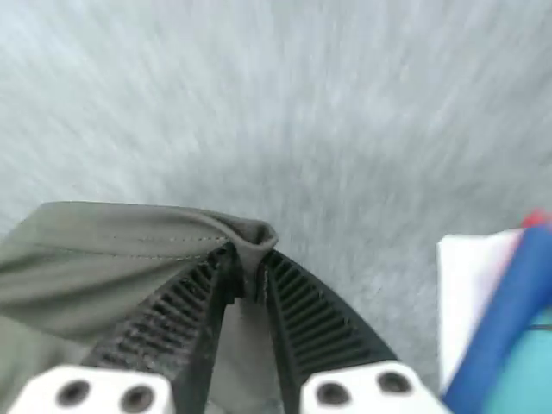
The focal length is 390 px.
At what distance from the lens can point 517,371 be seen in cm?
15.5

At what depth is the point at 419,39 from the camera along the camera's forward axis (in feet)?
0.701

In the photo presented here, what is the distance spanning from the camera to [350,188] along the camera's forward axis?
0.697ft

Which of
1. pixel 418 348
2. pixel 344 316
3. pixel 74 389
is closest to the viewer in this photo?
pixel 74 389

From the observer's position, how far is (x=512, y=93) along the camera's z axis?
209mm

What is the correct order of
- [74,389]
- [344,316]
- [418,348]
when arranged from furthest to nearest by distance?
1. [418,348]
2. [344,316]
3. [74,389]

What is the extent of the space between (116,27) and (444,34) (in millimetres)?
184

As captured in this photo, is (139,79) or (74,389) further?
(139,79)

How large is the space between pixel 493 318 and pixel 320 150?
11.5cm

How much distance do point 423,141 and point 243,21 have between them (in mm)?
120

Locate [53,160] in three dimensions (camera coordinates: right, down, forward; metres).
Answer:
(-0.126, -0.024, 0.227)

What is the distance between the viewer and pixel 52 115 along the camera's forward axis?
0.228 m

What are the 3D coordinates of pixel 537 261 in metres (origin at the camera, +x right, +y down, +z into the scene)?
(0.117, 0.026, 0.173)

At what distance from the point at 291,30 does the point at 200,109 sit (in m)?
0.067

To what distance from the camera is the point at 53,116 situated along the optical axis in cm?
22.8

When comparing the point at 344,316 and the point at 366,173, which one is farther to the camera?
the point at 366,173

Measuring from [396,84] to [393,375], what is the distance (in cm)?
17.4

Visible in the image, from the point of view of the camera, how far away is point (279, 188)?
0.215 meters

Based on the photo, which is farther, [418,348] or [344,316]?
[418,348]

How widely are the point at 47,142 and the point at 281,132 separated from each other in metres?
0.136

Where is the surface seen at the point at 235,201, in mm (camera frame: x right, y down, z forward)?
(-20, -1, 217)

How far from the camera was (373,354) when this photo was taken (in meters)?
0.086

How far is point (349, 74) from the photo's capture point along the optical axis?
21.6 centimetres
